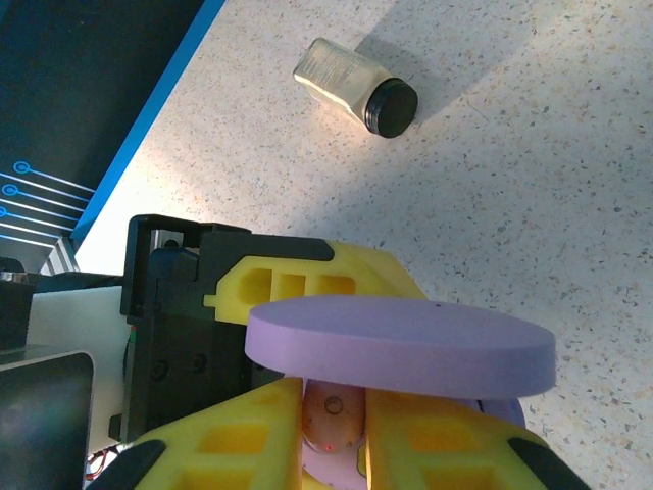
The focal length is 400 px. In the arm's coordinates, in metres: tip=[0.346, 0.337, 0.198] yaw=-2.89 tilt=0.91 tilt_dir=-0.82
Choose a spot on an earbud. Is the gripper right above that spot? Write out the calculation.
Earbud: pixel (332, 421)
Going straight down, the gripper lands at: (333, 397)
Offset right in the image ≈ 0.002 m
Offset up in the image ≈ -0.005 m
Image right, in the arm's axes = (cos(yaw), sin(yaw)) = (cos(-2.89), sin(-2.89)) = (-0.969, -0.249)
Image up, in the arm's axes = (-sin(yaw), cos(yaw)) = (0.249, -0.969)
Move = offset right * image right + offset up * image up = 0.002 * (-0.969, -0.249) + (-0.005) * (0.249, -0.969) = (-0.003, 0.004) m
Goal = tip + move = (0.346, 0.337) + (-0.003, 0.004) = (0.343, 0.341) m
Length of the move = sqrt((-0.003)^2 + 0.004^2) = 0.005 m
Lined up (within 0.02 m)? 0.005 < 0.02, so yes
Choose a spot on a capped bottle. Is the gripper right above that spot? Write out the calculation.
Capped bottle: pixel (352, 86)
Going straight down, the gripper lands at: (333, 397)
Offset right in the image ≈ -0.065 m (measured in the arm's xy plane; from this camera angle, the point appears right of the landing spot)
Offset up in the image ≈ 0.212 m
Image right, in the arm's axes = (cos(yaw), sin(yaw)) = (cos(-2.89), sin(-2.89)) = (-0.969, -0.249)
Image up, in the arm's axes = (-sin(yaw), cos(yaw)) = (0.249, -0.969)
Move = offset right * image right + offset up * image up = -0.065 * (-0.969, -0.249) + 0.212 * (0.249, -0.969) = (0.116, -0.189) m
Goal = tip + move = (0.346, 0.337) + (0.116, -0.189) = (0.462, 0.148) m
Length of the move = sqrt(0.116^2 + (-0.189)^2) = 0.222 m
Lined up (within 0.02 m)? 0.222 >= 0.02, so no
